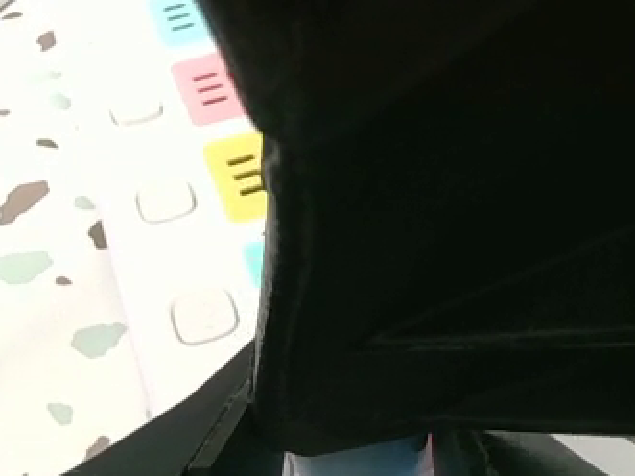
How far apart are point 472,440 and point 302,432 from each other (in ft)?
0.08

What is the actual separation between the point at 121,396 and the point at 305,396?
0.425 ft

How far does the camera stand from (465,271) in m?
0.07

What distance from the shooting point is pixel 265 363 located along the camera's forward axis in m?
0.09

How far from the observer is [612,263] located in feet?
0.22

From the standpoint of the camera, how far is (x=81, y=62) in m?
0.26

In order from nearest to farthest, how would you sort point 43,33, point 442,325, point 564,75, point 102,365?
point 564,75
point 442,325
point 102,365
point 43,33

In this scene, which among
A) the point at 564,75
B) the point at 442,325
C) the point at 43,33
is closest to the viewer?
the point at 564,75

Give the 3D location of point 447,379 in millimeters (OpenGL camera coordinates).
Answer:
(16, -17, -90)

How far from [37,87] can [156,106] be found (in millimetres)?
81

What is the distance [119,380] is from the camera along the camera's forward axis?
0.702 ft

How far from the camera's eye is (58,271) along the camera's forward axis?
0.785ft

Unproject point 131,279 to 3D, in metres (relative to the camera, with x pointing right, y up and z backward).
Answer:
(-0.048, -0.011, -0.201)

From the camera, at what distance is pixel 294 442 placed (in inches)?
4.21

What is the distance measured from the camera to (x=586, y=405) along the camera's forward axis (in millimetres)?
85

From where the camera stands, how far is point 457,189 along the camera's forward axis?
0.204ft

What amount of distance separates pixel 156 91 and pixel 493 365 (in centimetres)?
18.4

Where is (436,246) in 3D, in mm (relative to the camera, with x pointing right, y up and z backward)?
(11, -1, -69)

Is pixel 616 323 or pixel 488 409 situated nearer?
pixel 616 323

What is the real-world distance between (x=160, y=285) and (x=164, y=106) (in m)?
0.07

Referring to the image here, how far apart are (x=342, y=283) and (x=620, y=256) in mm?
27

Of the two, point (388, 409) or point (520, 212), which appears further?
point (388, 409)

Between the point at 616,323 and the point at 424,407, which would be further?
the point at 424,407
